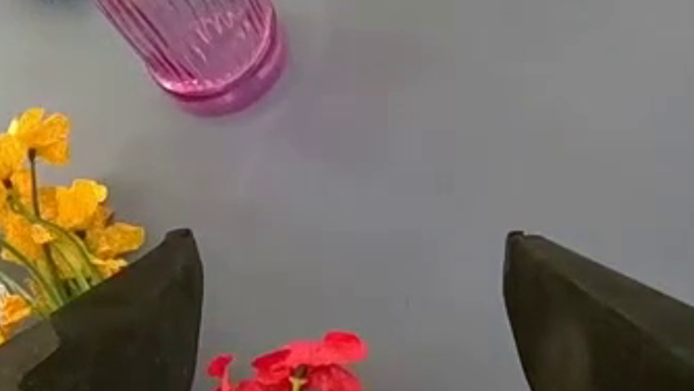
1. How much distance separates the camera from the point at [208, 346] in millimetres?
267
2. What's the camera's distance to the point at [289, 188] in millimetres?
284
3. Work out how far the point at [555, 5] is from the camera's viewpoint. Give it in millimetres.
291
